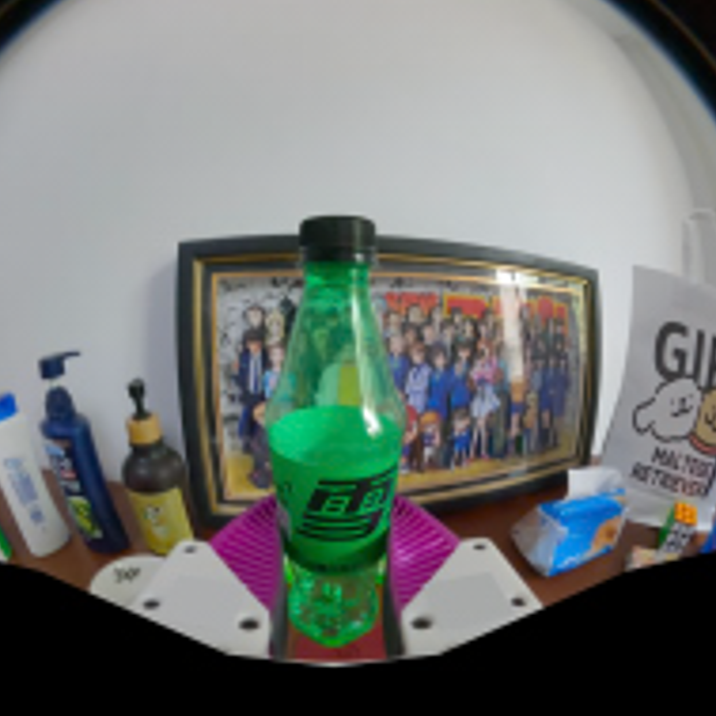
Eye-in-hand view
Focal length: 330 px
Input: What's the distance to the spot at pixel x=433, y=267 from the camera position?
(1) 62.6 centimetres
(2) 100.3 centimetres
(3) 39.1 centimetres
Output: 3
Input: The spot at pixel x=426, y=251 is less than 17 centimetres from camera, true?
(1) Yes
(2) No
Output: 2
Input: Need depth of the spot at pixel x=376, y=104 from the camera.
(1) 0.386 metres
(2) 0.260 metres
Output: 1
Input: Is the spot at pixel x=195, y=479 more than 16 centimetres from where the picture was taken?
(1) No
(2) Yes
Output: 2
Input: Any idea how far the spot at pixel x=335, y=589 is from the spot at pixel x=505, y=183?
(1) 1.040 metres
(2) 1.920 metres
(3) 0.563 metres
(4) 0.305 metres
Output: 3
